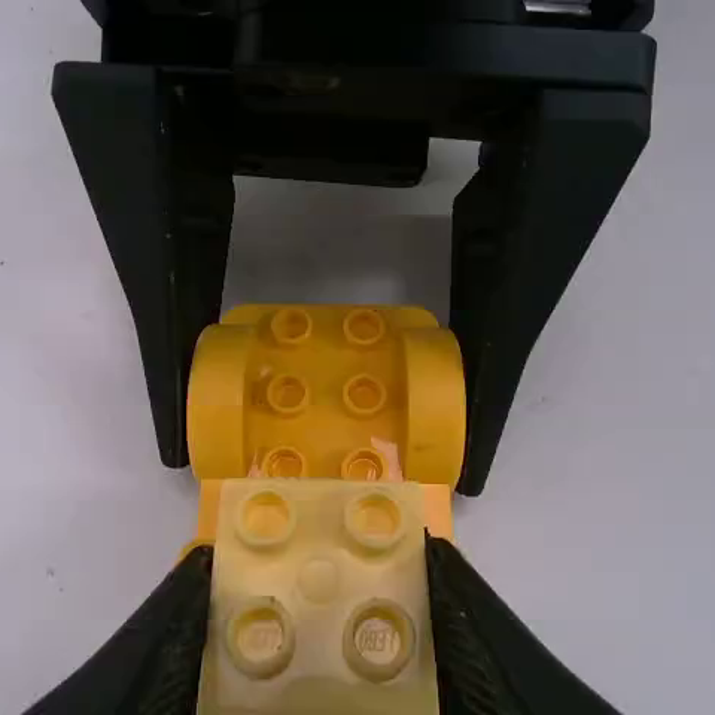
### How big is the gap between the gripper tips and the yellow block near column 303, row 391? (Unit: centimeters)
4.0

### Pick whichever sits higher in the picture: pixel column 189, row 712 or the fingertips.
the fingertips

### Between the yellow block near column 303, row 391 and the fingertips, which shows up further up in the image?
the yellow block near column 303, row 391

